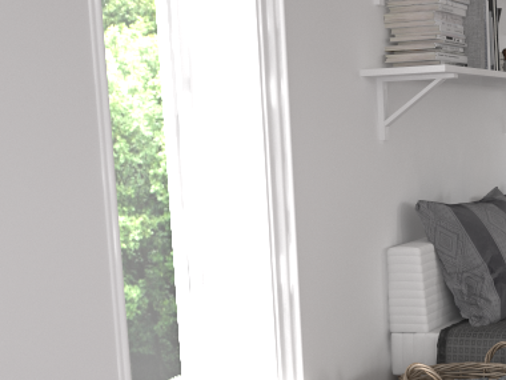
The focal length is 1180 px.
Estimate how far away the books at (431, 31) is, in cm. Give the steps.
Opposite edges: (390, 34), (463, 30)
Actual size ~ 23.6 cm
Size in the image = sqrt((463 - 390)**2 + (34 - 30)**2) = 73 px
Distance = focal length * actual size / size in the image = 1180 * 23.6 / 73 = 381.5 cm
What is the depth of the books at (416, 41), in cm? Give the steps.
Opposite edges: (389, 39), (464, 38)
Actual size ~ 24.2 cm
Size in the image = sqrt((464 - 389)**2 + (39 - 38)**2) = 75 px
Distance = focal length * actual size / size in the image = 1180 * 24.2 / 75 = 380.7 cm
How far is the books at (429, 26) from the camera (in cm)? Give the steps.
Opposite edges: (387, 26), (463, 28)
Actual size ~ 24.8 cm
Size in the image = sqrt((463 - 387)**2 + (28 - 26)**2) = 76 px
Distance = focal length * actual size / size in the image = 1180 * 24.8 / 76 = 385.1 cm
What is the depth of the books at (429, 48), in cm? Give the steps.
Opposite edges: (386, 47), (464, 48)
Actual size ~ 25.3 cm
Size in the image = sqrt((464 - 386)**2 + (48 - 47)**2) = 78 px
Distance = focal length * actual size / size in the image = 1180 * 25.3 / 78 = 382.7 cm
